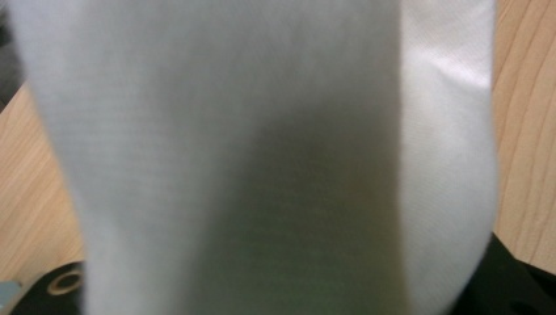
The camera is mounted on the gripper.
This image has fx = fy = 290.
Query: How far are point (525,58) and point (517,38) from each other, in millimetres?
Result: roughly 12 millimetres
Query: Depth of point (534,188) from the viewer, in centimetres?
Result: Somewhere near 12.5 centimetres.
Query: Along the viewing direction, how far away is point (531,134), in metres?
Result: Looks like 0.131 metres.
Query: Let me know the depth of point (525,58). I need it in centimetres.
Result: The depth is 14.2 centimetres.
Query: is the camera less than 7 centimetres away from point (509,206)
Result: no
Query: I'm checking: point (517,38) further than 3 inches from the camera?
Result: yes
